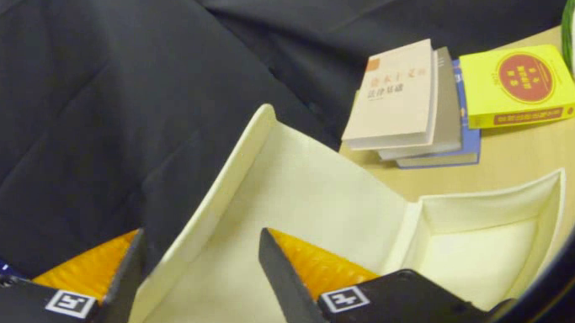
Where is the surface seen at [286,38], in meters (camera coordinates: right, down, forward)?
(0.016, -0.448, 0.796)

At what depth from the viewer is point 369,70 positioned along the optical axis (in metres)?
0.63

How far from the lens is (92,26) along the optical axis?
1.952 feet

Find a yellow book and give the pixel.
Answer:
[517,86]

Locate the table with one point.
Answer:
(538, 153)

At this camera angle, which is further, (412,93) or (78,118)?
(78,118)

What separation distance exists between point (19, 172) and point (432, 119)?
40.83 inches

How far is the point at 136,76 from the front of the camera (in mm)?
696

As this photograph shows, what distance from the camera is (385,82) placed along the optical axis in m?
0.55

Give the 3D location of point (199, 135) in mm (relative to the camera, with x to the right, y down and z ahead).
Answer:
(-271, -92, 809)

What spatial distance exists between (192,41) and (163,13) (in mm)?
154

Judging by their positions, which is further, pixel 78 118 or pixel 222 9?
pixel 222 9

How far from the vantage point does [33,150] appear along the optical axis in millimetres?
539

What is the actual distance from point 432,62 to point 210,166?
0.71m

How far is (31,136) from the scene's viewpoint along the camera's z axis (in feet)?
1.74

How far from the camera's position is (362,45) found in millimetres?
726

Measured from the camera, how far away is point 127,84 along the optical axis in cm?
69.1

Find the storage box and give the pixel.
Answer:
[492,246]

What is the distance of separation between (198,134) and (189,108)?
0.323ft
